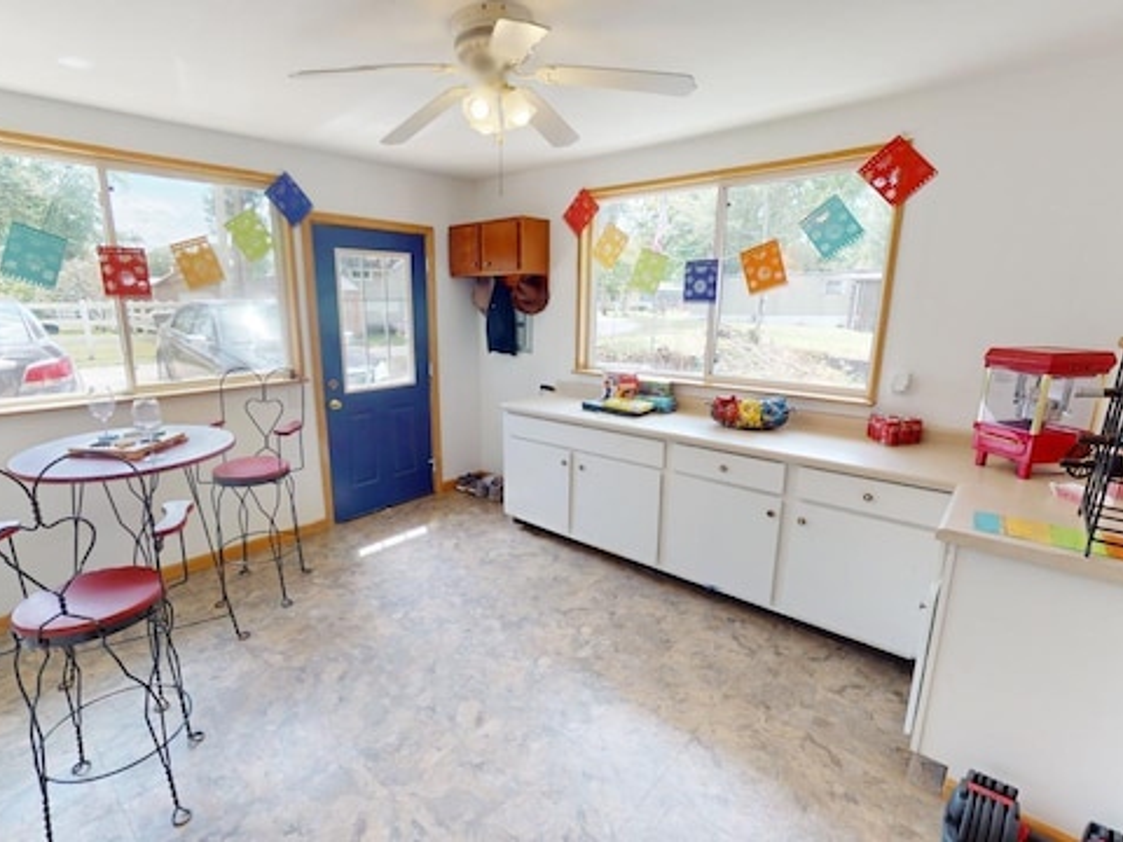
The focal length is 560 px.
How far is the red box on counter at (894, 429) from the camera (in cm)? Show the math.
Opposite edges: (866, 427), (924, 433)
Real size ≈ 25.9 cm
Size in pixels = √((924 − 866)² + (433 − 427)²) = 58 px
Depth = focal length × real size / size in pixels = 560 × 25.9 / 58 = 250.1 cm
